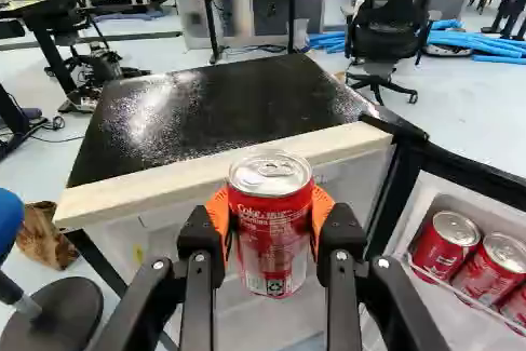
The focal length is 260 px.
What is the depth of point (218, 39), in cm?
319.1
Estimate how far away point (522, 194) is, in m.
0.294
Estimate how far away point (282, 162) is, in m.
0.180
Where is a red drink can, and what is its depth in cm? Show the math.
Position in the image: (283, 248)
Edges: (271, 150), (271, 296)
Span in pixels = 296 − 150 = 146 px
Actual span ≈ 11.0 cm
Distance from the camera = focal length × actual span ÷ span in pixels = 260 × 11.0 ÷ 146 = 19.6 cm
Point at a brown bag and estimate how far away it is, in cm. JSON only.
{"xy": [40, 242], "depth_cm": 102.9}
